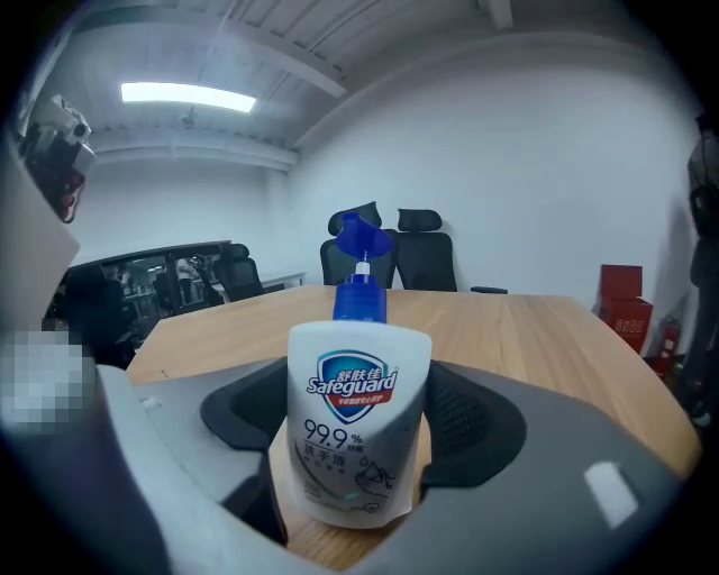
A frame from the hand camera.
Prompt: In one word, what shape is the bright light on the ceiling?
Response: Rectangular

Prompt: Pick the farther one: the bottle at (x=361, y=444) or point (x=363, y=199). Answer in a sentence.
Response: Point (x=363, y=199) is further away.

Prompt: I'd like to know which is nearer the camera: point (x=253, y=262) or point (x=465, y=186). Answer in a sentence.
Response: Point (x=465, y=186) is closer to the camera.

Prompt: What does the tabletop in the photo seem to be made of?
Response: The tabletop seems to be made of wood or a wood-look material.

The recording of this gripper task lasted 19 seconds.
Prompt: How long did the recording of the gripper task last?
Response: The recording lasted 19 seconds.

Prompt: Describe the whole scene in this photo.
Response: A gripper with dark pads is positioned around a white Safeguard hand soap container on a large table. Black office chairs stand behind the table in a room with pale walls. A red box and a fire extinguisher can be seen off to the right.

